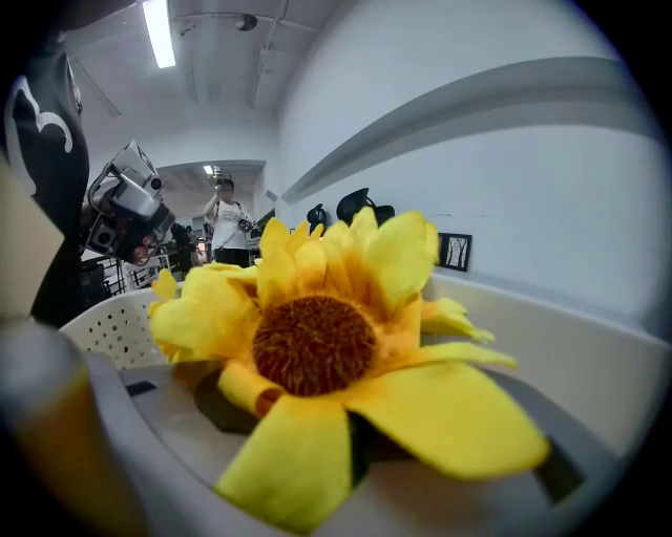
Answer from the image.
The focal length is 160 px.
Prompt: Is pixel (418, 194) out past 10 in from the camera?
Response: Yes

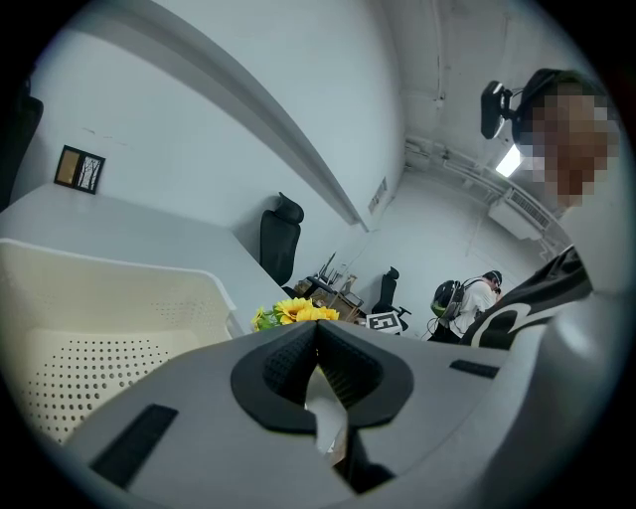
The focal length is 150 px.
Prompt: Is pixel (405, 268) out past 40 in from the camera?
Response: Yes

